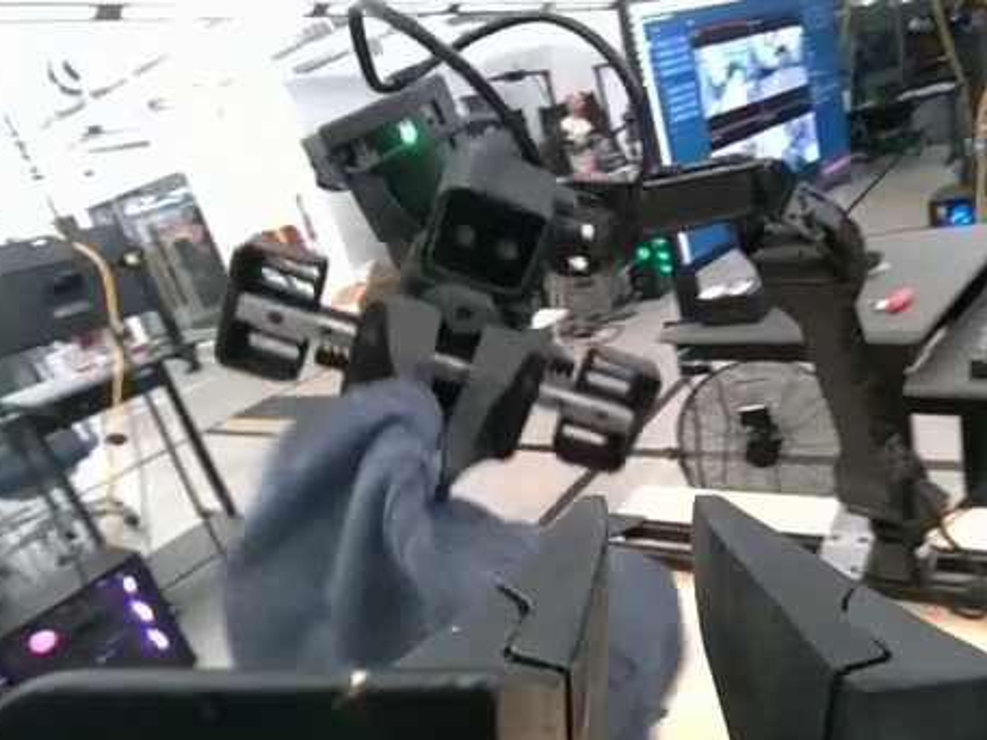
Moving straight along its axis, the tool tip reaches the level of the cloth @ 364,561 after 8.5 cm.
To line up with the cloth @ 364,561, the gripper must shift left.
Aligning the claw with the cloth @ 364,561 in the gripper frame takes 7.5 cm to the left and 6.3 cm down.
